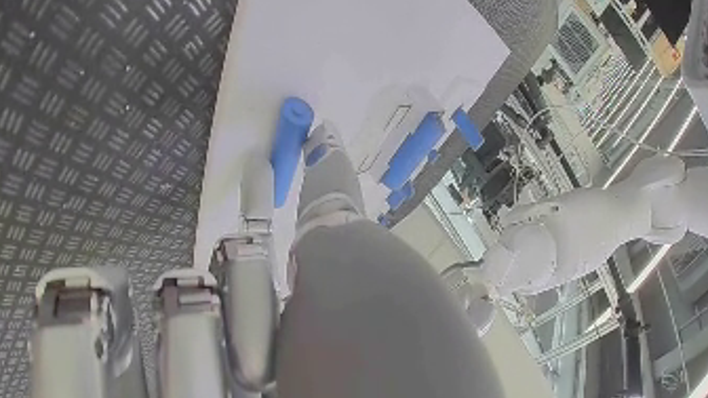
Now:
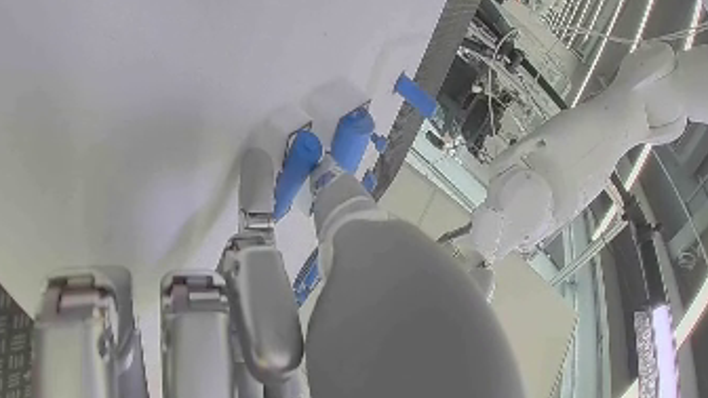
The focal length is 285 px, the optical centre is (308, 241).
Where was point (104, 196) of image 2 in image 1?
[299, 70]
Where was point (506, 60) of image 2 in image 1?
[537, 135]
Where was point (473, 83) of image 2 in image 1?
[500, 149]
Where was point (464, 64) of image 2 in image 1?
[496, 130]
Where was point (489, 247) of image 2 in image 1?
[495, 283]
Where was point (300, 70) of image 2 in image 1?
[412, 64]
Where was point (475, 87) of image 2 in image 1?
[501, 154]
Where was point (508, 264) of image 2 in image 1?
[502, 329]
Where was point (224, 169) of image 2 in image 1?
[352, 106]
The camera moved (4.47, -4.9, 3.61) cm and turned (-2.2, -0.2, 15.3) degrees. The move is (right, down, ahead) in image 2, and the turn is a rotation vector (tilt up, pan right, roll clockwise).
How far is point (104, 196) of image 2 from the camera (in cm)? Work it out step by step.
In image 1: (299, 70)
Lens distortion: too large to triangulate
Estimated depth ≈ 7.6 cm
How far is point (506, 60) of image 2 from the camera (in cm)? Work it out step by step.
In image 1: (537, 135)
Lens distortion: too large to triangulate
Estimated depth ≈ 60.5 cm
